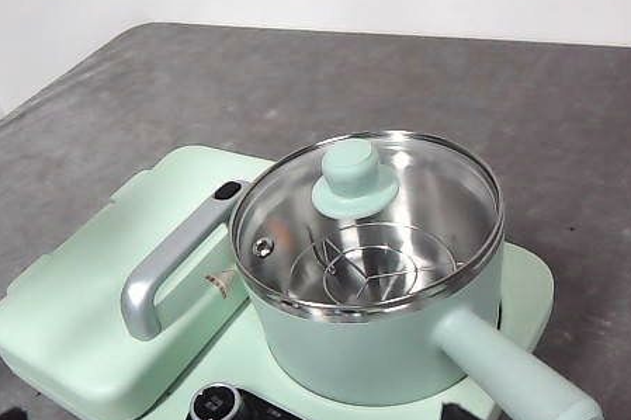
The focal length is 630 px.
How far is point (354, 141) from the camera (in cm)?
34.0
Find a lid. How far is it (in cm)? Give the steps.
Position in the image: (367, 224)
Edges: (237, 255), (499, 192)
Size in pixels = √((499 − 237)² + (255 − 192)²) = 269 px
Real size ≈ 14.8 cm
Distance = focal length × real size / size in pixels = 630 × 14.8 / 269 = 34.7 cm
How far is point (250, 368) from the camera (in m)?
0.423
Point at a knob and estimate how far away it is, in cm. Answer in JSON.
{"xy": [219, 413], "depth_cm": 38.2}
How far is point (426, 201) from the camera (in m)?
0.379
